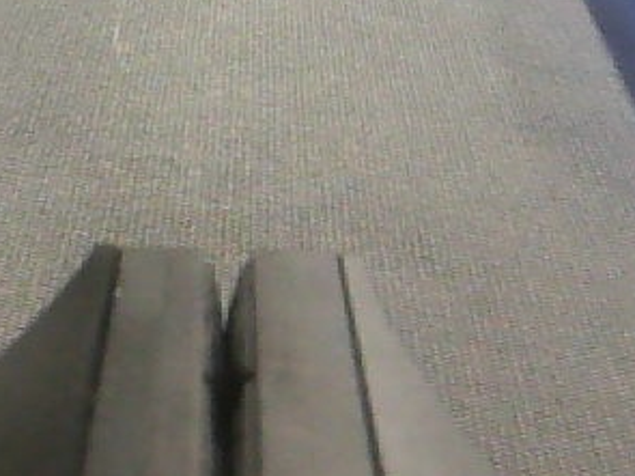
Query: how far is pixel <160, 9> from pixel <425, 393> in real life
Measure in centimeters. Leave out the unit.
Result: 33.5
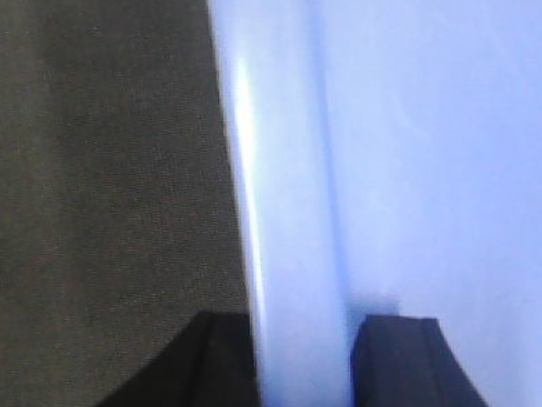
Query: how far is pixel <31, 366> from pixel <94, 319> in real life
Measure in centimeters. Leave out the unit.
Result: 3.5
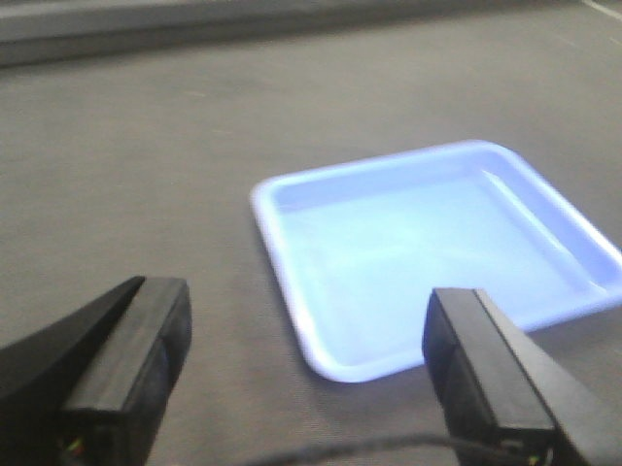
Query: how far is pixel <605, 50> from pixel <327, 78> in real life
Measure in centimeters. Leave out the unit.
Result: 57.4
